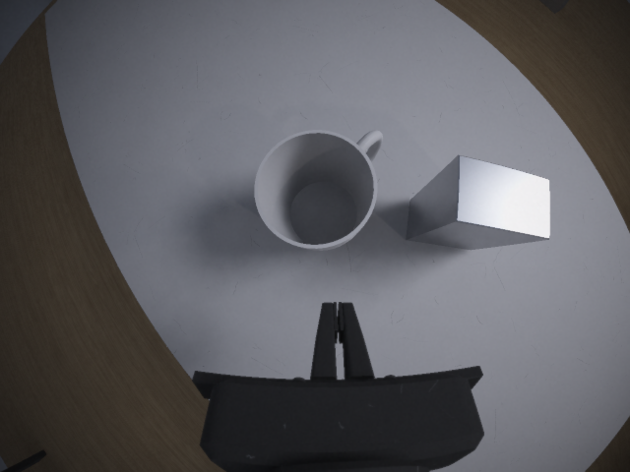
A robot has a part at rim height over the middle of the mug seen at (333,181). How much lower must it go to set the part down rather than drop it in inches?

approx. 4.4 inches

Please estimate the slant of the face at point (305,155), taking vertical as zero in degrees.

approx. 2 degrees

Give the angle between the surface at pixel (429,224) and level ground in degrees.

approx. 90 degrees

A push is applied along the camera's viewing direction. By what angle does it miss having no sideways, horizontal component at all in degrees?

approx. 7 degrees

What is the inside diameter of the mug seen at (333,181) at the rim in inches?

approx. 3.2 inches

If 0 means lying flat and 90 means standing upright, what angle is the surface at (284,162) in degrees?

approx. 89 degrees

